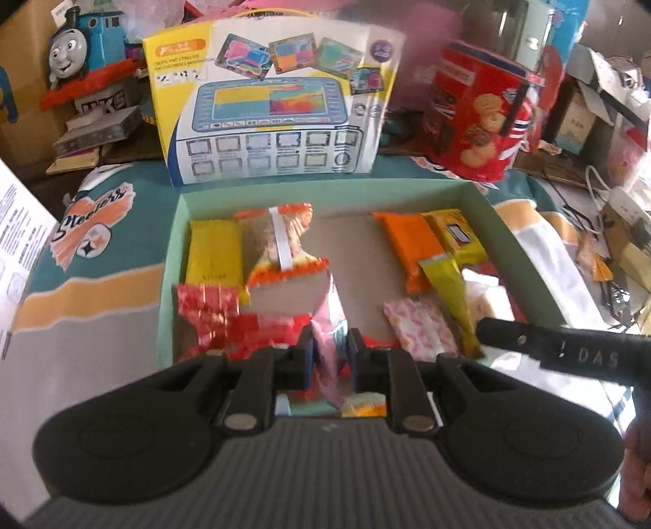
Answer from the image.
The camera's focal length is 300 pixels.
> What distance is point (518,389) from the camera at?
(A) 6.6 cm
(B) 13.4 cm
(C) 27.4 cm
A
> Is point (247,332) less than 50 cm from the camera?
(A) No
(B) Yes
B
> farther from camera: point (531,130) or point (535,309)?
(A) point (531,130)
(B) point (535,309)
A
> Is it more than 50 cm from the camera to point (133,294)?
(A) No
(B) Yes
A
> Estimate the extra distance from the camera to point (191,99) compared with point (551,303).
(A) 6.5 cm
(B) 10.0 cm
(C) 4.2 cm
C
